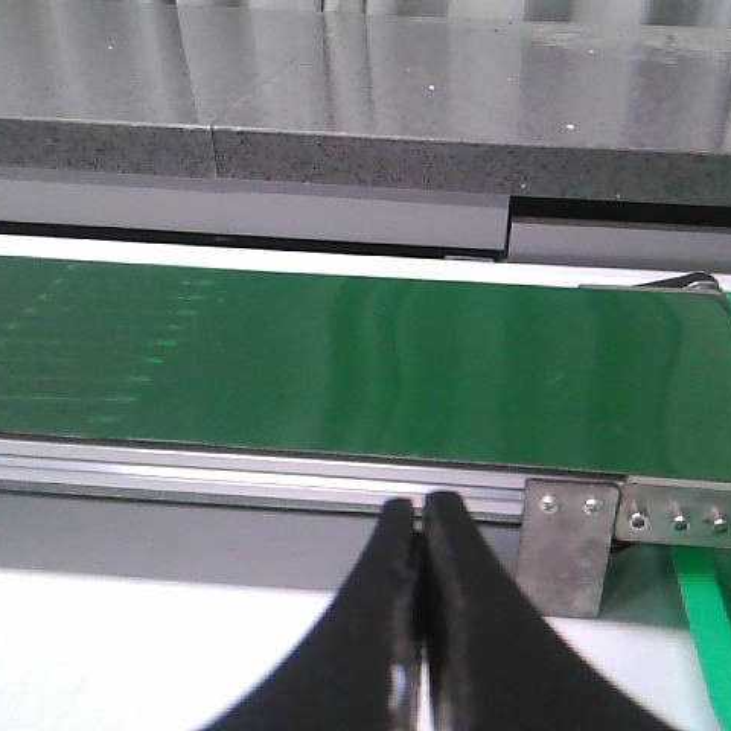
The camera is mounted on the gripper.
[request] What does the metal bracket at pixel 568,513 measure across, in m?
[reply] Around 0.032 meters
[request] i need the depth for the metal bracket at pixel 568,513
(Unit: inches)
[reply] Around 10.8 inches
